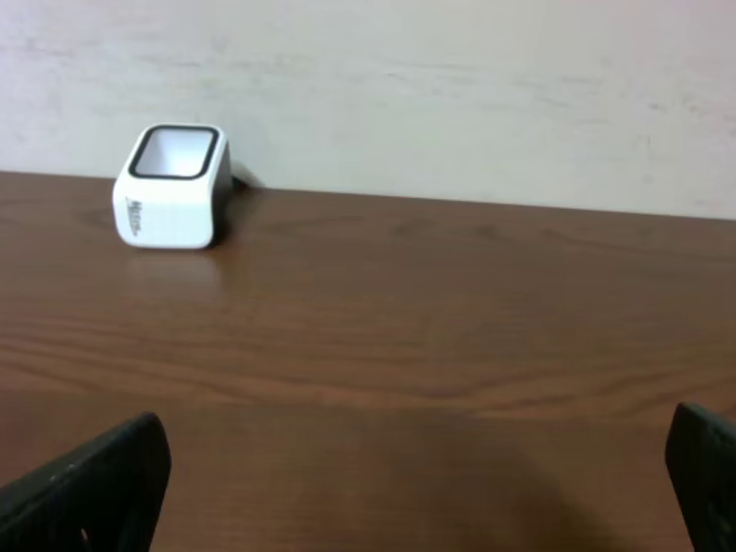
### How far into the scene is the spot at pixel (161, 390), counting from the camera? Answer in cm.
33.1

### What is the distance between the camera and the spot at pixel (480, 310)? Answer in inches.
16.1

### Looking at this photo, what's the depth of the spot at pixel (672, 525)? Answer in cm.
24.6

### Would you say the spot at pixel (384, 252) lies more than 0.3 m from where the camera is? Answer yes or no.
Yes

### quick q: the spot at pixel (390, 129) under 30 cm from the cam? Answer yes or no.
No

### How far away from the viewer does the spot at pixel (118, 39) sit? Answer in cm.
54.6

